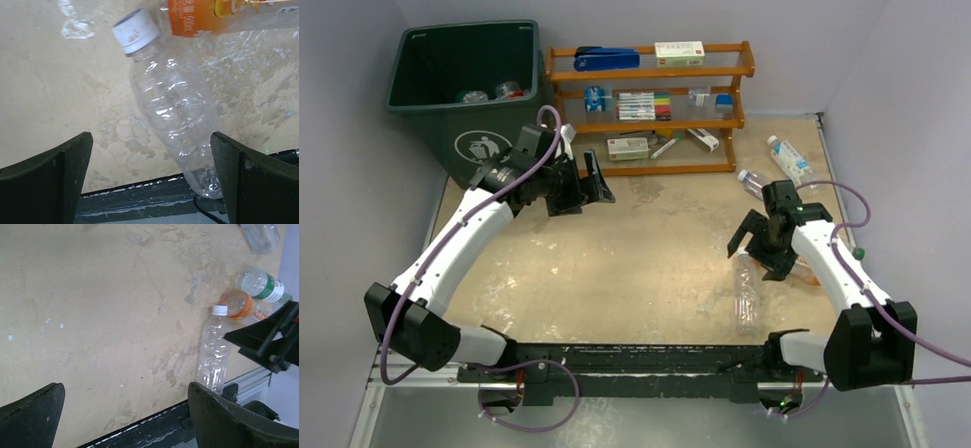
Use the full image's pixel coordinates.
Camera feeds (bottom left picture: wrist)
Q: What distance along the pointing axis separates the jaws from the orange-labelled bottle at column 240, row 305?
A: about 0.310 m
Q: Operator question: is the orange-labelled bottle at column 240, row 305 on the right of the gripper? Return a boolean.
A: true
